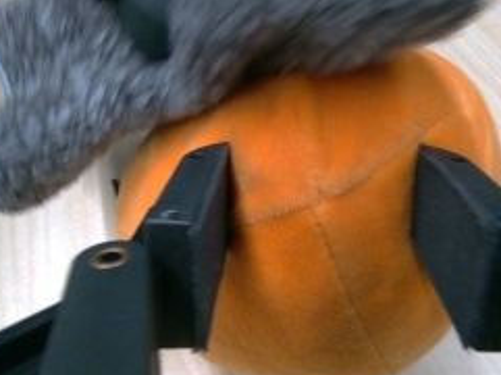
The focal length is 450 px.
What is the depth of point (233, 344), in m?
0.095
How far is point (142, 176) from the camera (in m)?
0.106
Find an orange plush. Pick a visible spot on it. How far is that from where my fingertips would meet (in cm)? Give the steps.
Where the fingertips would meet: at (312, 172), depth ≈ 11.2 cm
Orange plush: at (329, 313), depth ≈ 9.0 cm
Ahead = object depth - fingertip depth = 9.0 - 11.2 = -2.2 cm
Right of the fingertips ≈ 0.2 cm
Down from the fingertips ≈ 2.7 cm
Total distance = √(ahead² + right² + down²) = √((-2.2)² + 0.2² + 2.7²) = 3.5 cm
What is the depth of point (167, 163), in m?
0.099
